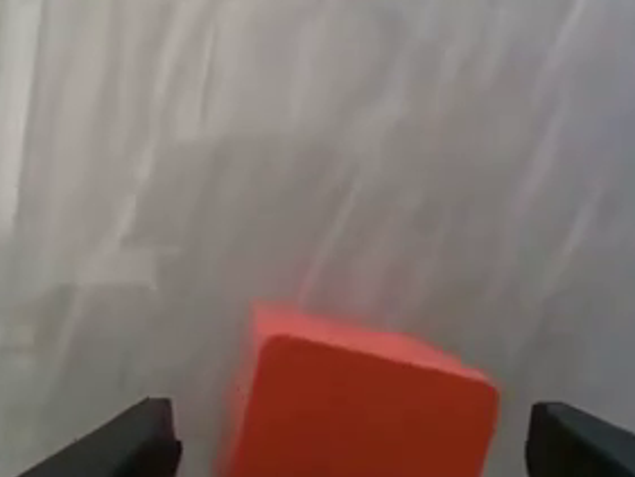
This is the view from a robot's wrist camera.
[request] From this vantage point, how far off is the red cube at (353, 460)? Use centimetres.
[reply] About 8.4 cm.
[request] In this picture, how far from the camera is the surface at (168, 209)? Use centimetres.
[reply] Around 11.4 cm.
[request] I need to know if the surface at (152, 32) is closer than 6.6 cm to the camera. Write 1 for yes and 0 for no.
[reply] 0
[request] the depth at the surface at (351, 57)? Use centimetres.
[reply] 11.7 cm, roughly.
[request] From where this photo was taken, how far away is the surface at (256, 59)? Use centimetres.
[reply] About 11.5 cm.
[request] Guess how far the surface at (41, 432) is from the lens. Use centimetres.
[reply] Its depth is about 11.2 cm.
[request] What's the 3D distance the surface at (351, 57) to the red cube at (353, 460)? Use centimetres.
[reply] About 6.3 cm, straight-line.
[request] Guess how far the surface at (222, 358) is from the lens. Use centimetres.
[reply] Roughly 11.5 cm from the viewpoint.
